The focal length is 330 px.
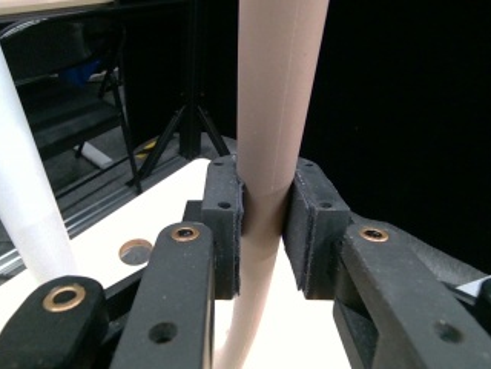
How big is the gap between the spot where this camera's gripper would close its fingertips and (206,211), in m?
0.04

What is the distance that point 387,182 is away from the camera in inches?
51.29

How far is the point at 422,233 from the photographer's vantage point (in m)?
1.33

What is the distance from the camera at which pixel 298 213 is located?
91 mm

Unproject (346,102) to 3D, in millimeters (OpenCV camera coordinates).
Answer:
(369, -302, 1232)

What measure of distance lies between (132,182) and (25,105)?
1.719 feet

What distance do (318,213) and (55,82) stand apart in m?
1.48

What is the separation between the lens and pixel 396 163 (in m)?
1.24

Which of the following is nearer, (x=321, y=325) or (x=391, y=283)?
(x=391, y=283)

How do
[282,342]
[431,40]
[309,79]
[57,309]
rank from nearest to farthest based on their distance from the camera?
[57,309] < [309,79] < [282,342] < [431,40]

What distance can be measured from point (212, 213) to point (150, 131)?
160.1 centimetres

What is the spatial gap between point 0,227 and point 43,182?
143.6cm

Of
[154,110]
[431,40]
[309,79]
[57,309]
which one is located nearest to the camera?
[57,309]

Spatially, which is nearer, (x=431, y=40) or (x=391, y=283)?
(x=391, y=283)

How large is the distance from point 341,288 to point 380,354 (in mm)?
21

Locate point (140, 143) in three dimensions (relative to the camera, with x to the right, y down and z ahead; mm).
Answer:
(-502, -194, 1580)

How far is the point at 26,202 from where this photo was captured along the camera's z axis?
116 mm

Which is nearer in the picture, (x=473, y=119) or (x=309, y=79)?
(x=309, y=79)

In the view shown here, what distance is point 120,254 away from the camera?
47.6cm

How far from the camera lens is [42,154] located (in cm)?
100.5

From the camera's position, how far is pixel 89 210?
1363 mm

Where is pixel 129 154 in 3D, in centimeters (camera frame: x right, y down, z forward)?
(-47.9, -12.4, 136.6)

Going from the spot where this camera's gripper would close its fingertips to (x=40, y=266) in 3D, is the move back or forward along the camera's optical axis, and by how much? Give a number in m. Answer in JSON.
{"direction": "forward", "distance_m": 0.023}

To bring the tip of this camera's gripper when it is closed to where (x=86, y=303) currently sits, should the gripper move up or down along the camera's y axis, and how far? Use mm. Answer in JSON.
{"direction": "down", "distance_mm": 19}

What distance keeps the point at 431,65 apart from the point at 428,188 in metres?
0.44

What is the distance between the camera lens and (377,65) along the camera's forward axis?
3.614ft

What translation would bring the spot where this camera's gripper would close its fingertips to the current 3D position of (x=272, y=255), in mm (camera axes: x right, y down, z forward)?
(2, 23, 4)
